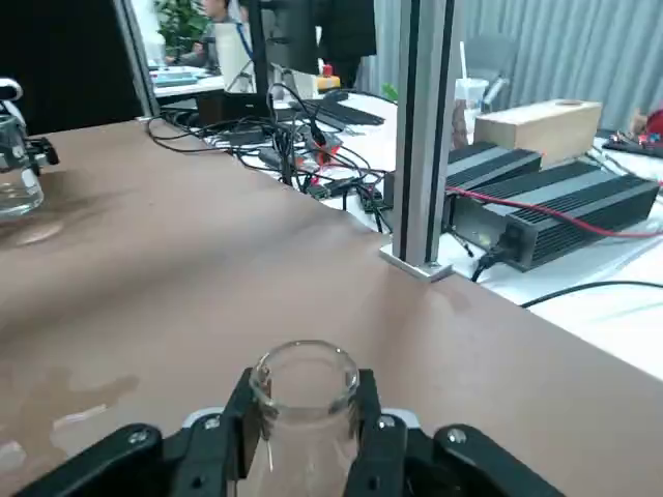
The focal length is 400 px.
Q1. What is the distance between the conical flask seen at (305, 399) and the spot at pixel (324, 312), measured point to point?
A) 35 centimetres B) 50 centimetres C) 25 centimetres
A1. C

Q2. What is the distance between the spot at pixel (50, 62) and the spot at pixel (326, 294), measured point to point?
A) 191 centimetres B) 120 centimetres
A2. B

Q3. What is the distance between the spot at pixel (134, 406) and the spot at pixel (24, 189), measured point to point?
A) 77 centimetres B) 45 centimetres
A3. B

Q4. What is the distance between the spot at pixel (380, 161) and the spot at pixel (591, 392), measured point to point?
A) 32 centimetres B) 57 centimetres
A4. B

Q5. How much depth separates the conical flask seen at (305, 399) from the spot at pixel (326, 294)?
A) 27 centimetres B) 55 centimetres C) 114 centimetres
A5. A

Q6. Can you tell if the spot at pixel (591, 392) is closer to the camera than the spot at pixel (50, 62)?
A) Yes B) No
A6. A

